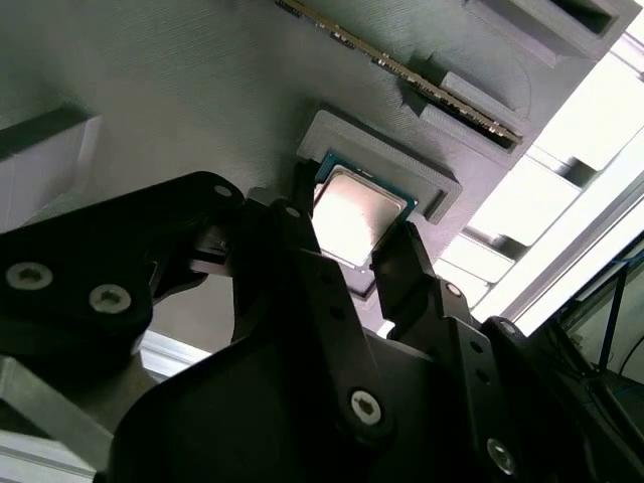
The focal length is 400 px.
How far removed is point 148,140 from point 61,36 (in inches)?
1.59

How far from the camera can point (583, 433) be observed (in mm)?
82

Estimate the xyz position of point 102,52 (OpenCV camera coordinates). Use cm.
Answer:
(-7.3, -6.2, 13.1)

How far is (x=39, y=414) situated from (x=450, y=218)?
0.466 ft

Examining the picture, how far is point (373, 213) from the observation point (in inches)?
5.70

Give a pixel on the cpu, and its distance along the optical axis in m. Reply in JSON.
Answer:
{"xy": [352, 216], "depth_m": 0.145}

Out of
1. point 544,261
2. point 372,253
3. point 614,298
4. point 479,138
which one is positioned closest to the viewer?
point 479,138

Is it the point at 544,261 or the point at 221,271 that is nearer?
the point at 221,271

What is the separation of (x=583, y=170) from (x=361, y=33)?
10.3 cm

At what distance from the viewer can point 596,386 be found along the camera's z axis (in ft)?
3.03

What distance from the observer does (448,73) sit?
11.1 cm

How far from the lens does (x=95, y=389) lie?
6.2 cm

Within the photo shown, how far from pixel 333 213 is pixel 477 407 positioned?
8.5 cm

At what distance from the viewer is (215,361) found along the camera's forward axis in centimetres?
6.9

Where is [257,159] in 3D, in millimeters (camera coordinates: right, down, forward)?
(-24, -30, 149)

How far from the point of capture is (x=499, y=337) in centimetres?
10.7

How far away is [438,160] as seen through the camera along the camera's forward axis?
0.483 ft

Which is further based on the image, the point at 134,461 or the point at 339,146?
the point at 339,146
